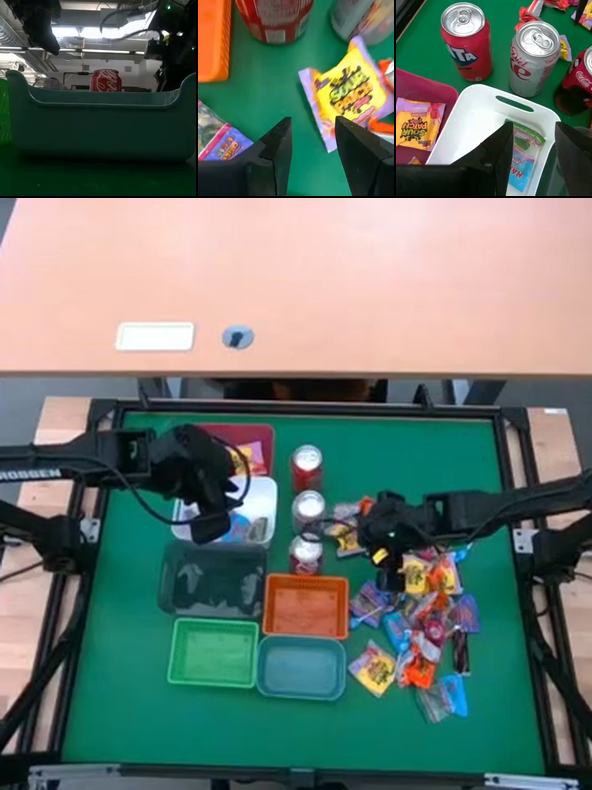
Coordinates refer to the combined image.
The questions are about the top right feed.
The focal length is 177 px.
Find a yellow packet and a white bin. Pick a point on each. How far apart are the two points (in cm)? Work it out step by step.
Yellow packet: at (412, 128), depth ≈ 27.4 cm
White bin: at (477, 114), depth ≈ 28.6 cm
Difference in the image plane ≈ 10.2 cm
Depth difference = 28.6 - 27.4 = 1.2 cm
Distance = sqrt(difference in the image plane^2 + depth difference^2) = sqrt(10.2^2 + 1.2^2) = 10.3 cm
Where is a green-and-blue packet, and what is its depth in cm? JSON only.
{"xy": [523, 149], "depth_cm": 26.6}
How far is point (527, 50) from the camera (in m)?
0.209
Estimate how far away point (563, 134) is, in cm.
8.7
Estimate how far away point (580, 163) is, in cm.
7.0
